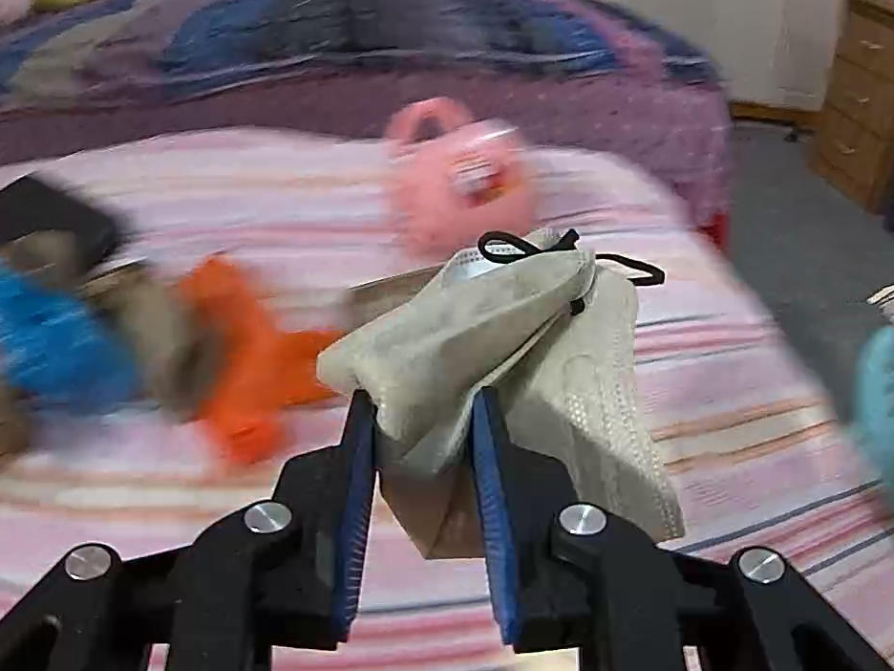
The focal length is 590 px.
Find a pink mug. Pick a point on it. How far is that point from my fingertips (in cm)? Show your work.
Where the fingertips would meet: pixel (422, 417), depth ≈ 13.1 cm
Pink mug: pixel (462, 183), depth ≈ 33.1 cm
Forward = object depth - fingertip depth = 33.1 - 13.1 = 20.0 cm
Right of the fingertips ≈ 2.3 cm
Down from the fingertips ≈ -8.0 cm
Total distance = sqrt(forward^2 + right^2 + down^2) = sqrt(20.0^2 + 2.3^2 + (-8.0)^2) = 21.7 cm
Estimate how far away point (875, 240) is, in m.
1.44
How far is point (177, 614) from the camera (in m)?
0.06
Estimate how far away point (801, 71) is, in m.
2.22
